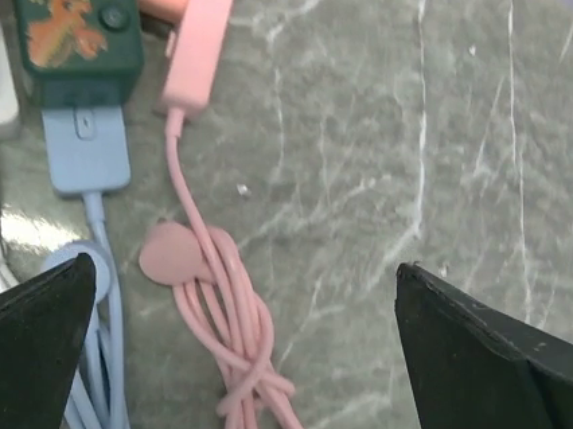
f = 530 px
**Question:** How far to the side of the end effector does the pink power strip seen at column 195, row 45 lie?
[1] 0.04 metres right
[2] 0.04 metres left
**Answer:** 2

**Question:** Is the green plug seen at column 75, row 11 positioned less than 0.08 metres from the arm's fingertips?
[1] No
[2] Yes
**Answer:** 1

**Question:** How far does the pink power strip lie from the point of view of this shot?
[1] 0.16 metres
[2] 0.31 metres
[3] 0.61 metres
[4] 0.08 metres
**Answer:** 2

